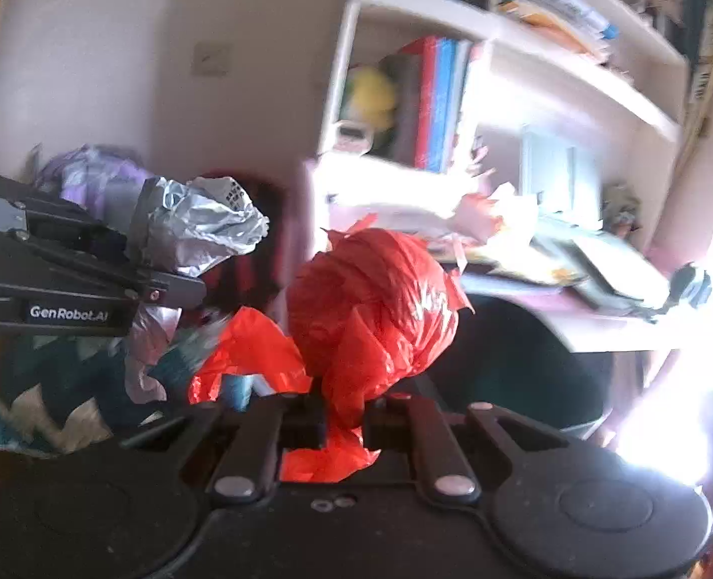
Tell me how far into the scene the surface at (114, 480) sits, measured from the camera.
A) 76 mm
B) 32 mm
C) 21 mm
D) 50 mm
D) 50 mm
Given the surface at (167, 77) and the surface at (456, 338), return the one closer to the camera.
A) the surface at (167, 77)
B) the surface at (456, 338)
B) the surface at (456, 338)
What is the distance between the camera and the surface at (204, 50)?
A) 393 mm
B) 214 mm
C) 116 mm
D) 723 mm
D) 723 mm
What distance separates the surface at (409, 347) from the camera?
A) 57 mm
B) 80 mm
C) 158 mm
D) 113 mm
D) 113 mm
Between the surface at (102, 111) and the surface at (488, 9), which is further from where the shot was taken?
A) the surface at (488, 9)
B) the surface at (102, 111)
B) the surface at (102, 111)
